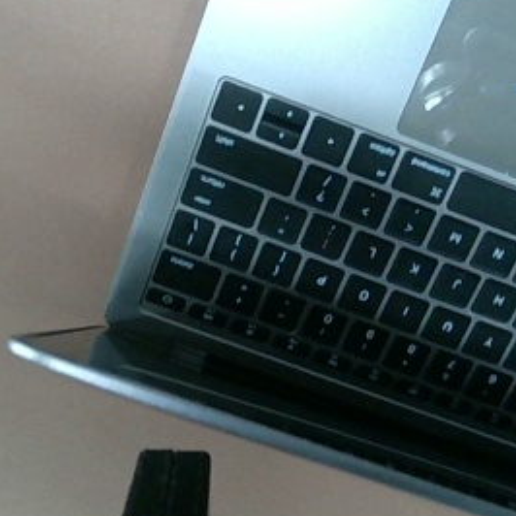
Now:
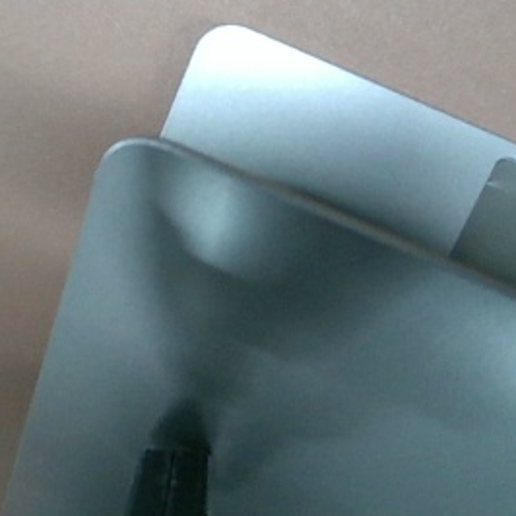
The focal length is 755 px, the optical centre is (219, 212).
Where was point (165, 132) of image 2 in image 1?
out of view
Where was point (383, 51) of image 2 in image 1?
out of view
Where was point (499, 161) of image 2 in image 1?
out of view
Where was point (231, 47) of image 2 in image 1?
out of view
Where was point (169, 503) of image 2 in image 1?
on the gripper
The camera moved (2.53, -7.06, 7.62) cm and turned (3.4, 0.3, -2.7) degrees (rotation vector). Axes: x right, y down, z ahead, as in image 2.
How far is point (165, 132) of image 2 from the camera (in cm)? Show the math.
Match in image 1: out of view, so can't triangulate
Depth by eye ≈ 20.2 cm
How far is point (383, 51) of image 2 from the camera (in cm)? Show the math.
Match in image 1: out of view, so can't triangulate
Depth by eye ≈ 19.8 cm
